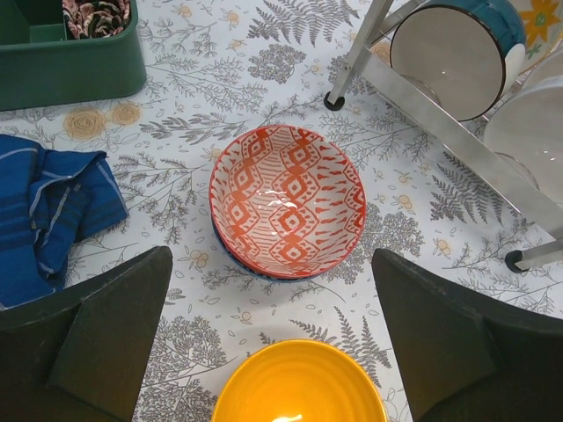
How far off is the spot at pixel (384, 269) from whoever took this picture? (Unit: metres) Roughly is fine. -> Roughly 0.13 metres
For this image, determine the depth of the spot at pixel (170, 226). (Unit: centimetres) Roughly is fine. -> Roughly 32 centimetres
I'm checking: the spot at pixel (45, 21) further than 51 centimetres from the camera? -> No
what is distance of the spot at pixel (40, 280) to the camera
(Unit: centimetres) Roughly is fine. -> Roughly 24 centimetres
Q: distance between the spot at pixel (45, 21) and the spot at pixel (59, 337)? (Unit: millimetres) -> Roughly 431 millimetres
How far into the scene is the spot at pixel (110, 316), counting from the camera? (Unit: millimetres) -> Roughly 96 millimetres
